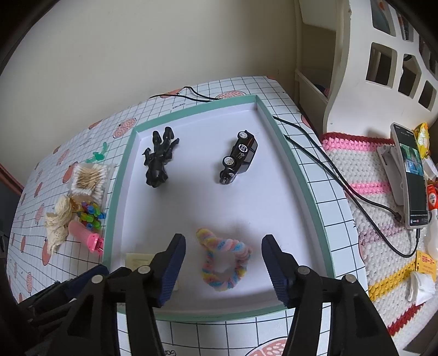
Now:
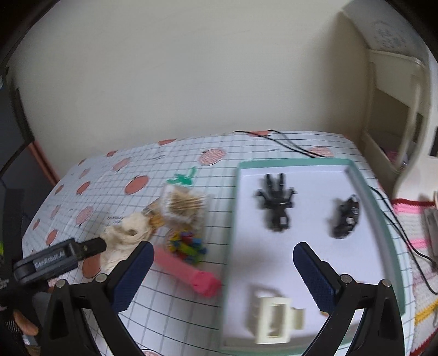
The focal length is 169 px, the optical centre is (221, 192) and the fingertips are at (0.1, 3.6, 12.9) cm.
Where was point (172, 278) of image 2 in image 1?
[78, 244]
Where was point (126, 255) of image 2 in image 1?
[57, 234]
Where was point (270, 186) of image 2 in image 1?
[156, 142]
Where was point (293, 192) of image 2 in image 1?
[176, 142]
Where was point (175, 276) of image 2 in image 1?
[80, 242]
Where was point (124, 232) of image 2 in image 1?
[53, 215]
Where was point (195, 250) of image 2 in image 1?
[92, 217]
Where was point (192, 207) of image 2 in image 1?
[93, 179]
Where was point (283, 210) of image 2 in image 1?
[161, 163]
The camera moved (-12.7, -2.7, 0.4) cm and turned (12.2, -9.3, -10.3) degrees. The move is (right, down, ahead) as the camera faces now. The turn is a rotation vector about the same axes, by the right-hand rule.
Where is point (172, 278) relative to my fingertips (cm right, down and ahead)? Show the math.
Match in image 1: (78, 244)
Lens distortion: too large to triangulate
Depth ≈ 20.2 cm
Right of the camera ≈ -6.6 cm
Down from the camera ≈ 11.6 cm
Offset = (right, down, depth) - fingertips = (-6.6, 11.6, 20.2) - (0.1, 3.6, 12.9) = (-6.7, 8.0, 7.3) cm
If I closed now, would that point be between the fingertips? no
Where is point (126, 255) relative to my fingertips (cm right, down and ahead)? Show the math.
Match in image 1: (57, 234)
Lens distortion: too large to triangulate
Depth ≈ 20.9 cm
Right of the camera ≈ -14.1 cm
Down from the camera ≈ 9.3 cm
Offset = (right, down, depth) - fingertips = (-14.1, 9.3, 20.9) - (0.1, 3.6, 12.9) = (-14.2, 5.7, 8.0) cm
If I closed now, would that point be between the fingertips? no
